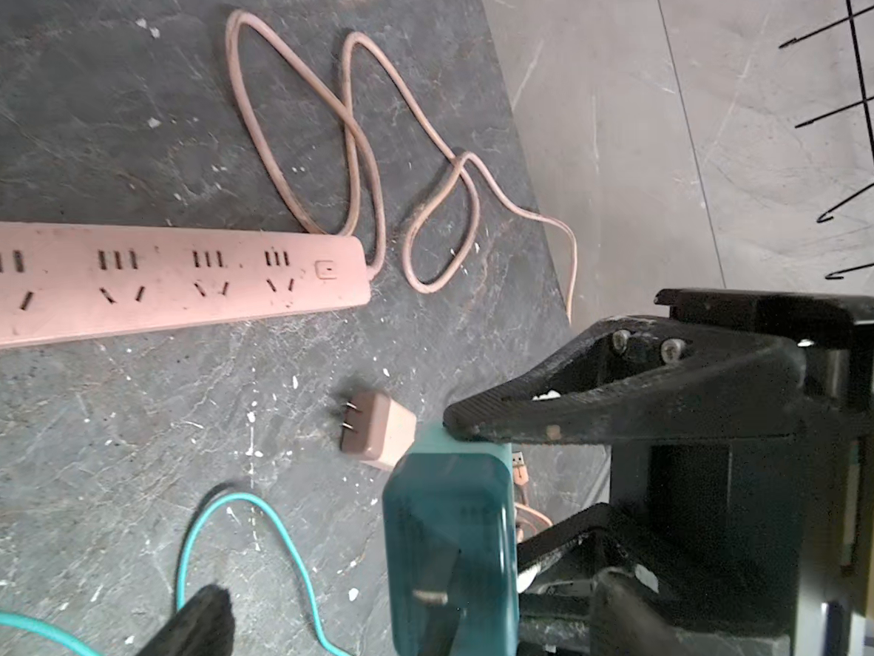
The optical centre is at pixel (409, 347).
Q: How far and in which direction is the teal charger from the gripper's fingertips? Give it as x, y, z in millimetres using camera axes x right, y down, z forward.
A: (8, -20, 3)
